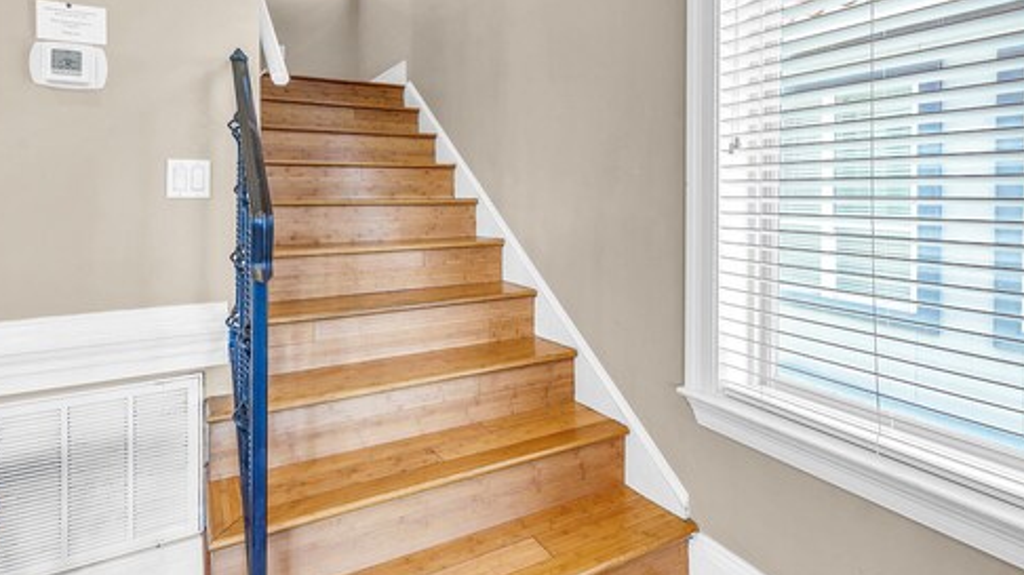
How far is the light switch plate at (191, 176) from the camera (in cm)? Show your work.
Opposite edges: (165, 178), (211, 178)
Physical span ≈ 13.2 cm
Span in the image = 211 - 165 = 46 px
Focal length ≈ 590 px
Depth = focal length * physical span / span in the image = 590 * 13.2 / 46 = 169.3 cm
